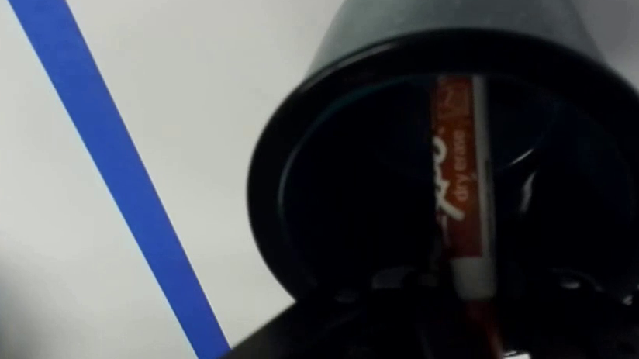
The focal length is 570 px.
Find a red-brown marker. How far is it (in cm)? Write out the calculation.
Pixel: (464, 174)
Endpoints: (437, 216), (493, 212)
Size in the image = sqrt((493 - 437)**2 + (216 - 212)**2) = 56 px
True size ~ 1.5 cm
Depth = focal length * true size / size in the image = 570 * 1.5 / 56 = 15.3 cm
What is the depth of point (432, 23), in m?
0.119
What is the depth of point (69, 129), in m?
0.250
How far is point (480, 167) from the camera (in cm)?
15.0
